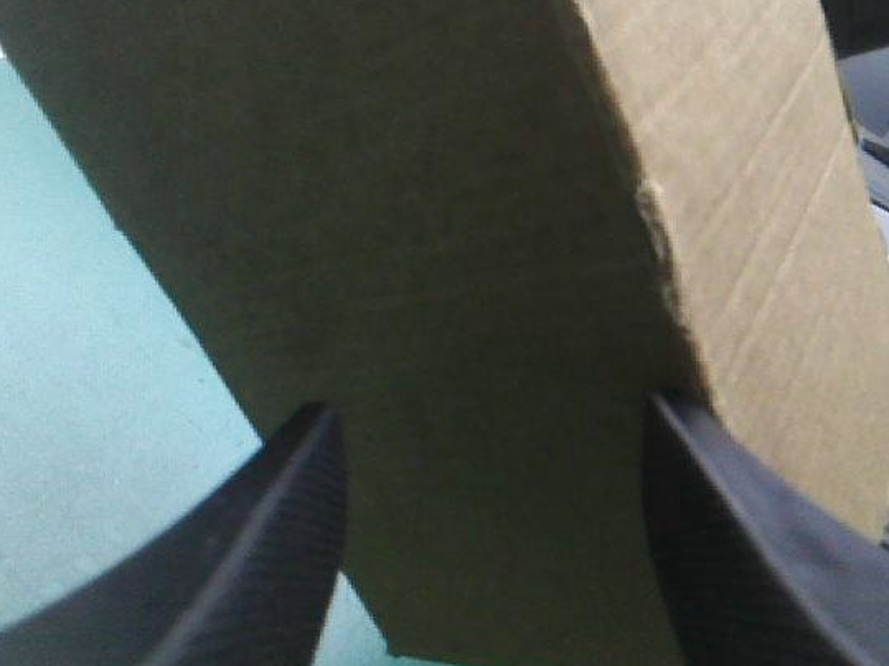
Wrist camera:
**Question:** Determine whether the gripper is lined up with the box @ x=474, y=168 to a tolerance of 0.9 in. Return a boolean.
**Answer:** false

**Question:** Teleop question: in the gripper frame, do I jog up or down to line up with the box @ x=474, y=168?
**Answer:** up

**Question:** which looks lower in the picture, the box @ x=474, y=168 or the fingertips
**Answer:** the fingertips

